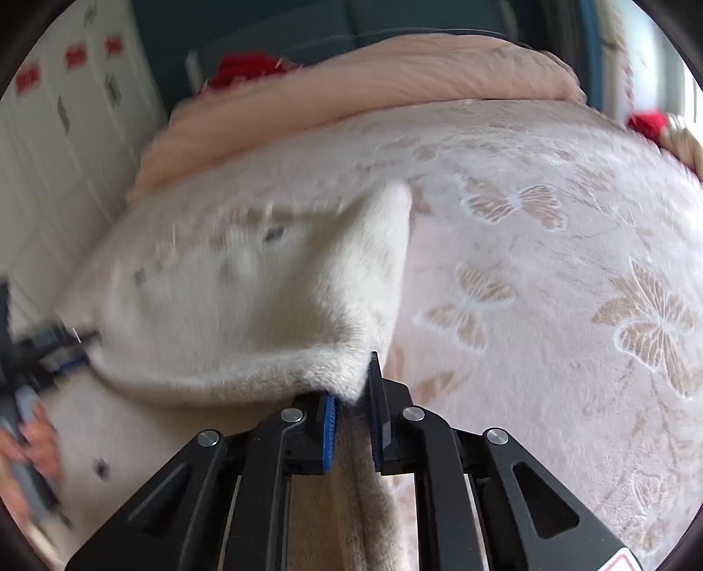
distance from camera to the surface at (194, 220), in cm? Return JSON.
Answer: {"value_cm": 36.6}
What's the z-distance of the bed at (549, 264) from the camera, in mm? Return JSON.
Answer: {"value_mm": 170}
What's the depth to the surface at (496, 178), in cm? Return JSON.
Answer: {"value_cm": 26.4}
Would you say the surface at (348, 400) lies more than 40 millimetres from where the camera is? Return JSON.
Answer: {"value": true}
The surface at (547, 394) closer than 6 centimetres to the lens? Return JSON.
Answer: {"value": false}
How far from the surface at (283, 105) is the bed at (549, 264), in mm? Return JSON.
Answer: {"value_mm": 694}
